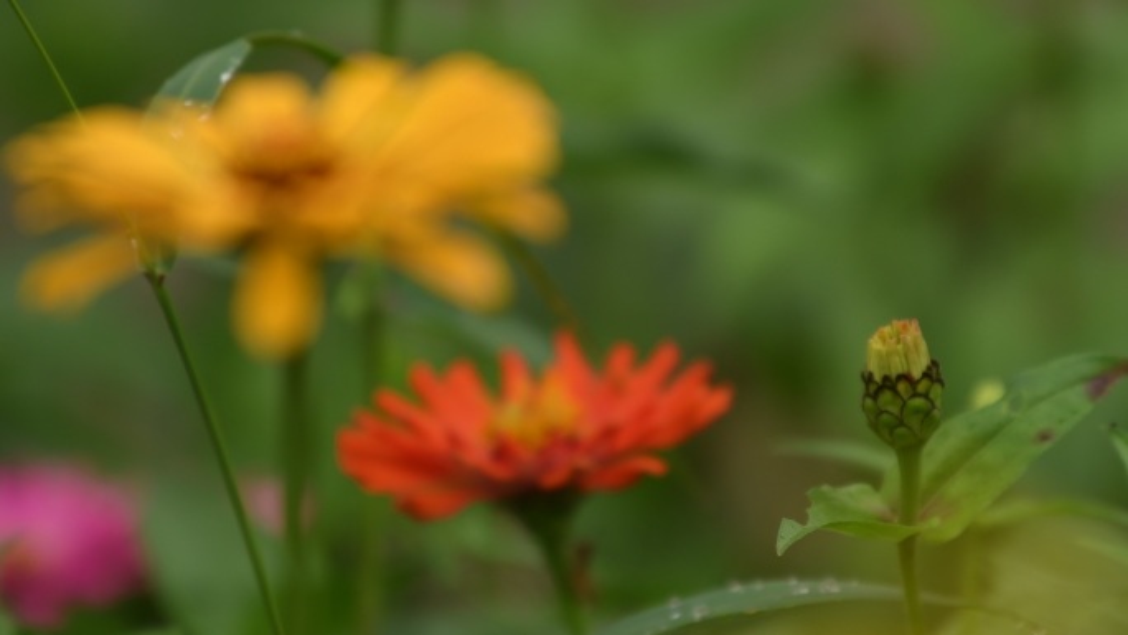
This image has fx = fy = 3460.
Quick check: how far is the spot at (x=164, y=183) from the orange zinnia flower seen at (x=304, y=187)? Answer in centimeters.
2.3
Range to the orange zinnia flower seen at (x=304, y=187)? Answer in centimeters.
43.4
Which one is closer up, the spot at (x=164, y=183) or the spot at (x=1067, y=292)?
spot at (x=164, y=183)
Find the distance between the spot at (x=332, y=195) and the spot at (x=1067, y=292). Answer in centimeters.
18.3
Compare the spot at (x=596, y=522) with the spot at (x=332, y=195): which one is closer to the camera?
spot at (x=332, y=195)
